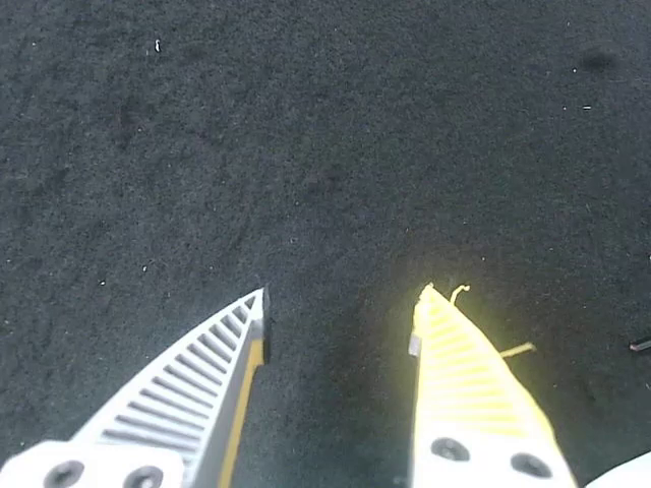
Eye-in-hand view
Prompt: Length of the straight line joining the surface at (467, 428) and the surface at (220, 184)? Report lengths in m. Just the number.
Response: 0.159

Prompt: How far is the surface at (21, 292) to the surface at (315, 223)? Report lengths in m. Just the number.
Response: 0.123

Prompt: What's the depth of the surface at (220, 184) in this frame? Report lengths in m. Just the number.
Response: 0.213

